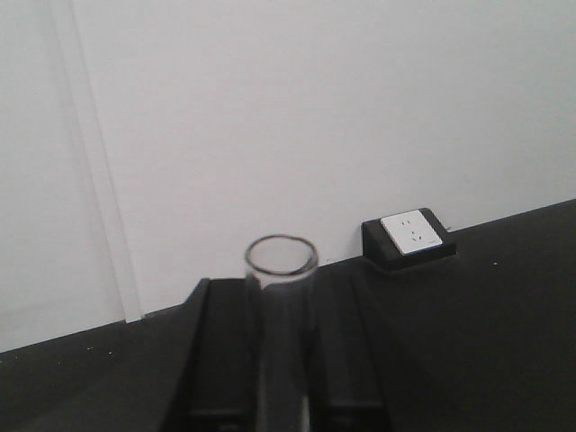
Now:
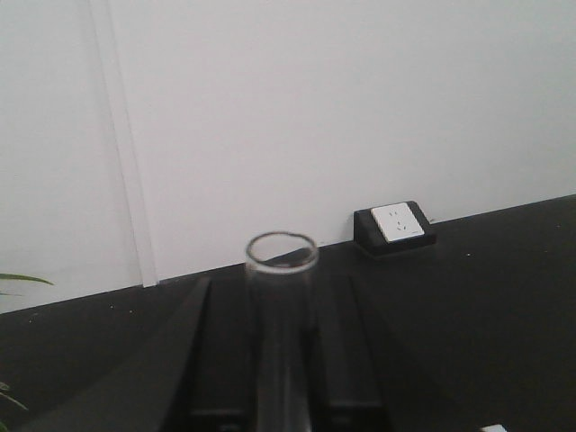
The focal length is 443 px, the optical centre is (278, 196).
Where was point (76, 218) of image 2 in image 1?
[43, 246]
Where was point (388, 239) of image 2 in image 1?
[402, 252]
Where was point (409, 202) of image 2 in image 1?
[422, 210]
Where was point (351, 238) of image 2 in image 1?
[360, 253]
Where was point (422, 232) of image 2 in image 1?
[440, 242]
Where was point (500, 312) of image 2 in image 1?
[544, 328]
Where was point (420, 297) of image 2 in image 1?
[448, 316]
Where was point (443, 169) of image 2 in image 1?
[456, 171]
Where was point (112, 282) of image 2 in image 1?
[90, 318]
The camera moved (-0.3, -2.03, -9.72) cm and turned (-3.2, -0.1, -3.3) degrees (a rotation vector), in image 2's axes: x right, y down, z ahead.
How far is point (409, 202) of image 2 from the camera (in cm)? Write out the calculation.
Same point in image 1: (422, 210)
Lens distortion: small
With the camera's turn undone = (422, 210) rotated by (3.2, 0.1, 3.3) degrees = (422, 194)
Shift in x = 422 − 409 = 13 px
Pixels from centre = 422 − 278 = 144 px
Depth = (focal length × move right − pixels from centre × move ahead) ÷ shift = (443 × (-0.3) − 144 × (-9.72)) ÷ 13 = (-132.9 − (-1399.68)) ÷ 13 = 1266.78 ÷ 13 = 97.4 cm
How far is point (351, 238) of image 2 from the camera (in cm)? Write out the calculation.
Same point in image 1: (360, 253)
Lens distortion: small
With the camera's turn undone = (360, 253) rotated by (3.2, 0.1, 3.3) degrees = (358, 233)
Shift in x = 358 − 351 = 7 px, too small to triangulate
Depth by eye ≈ 96.0 cm
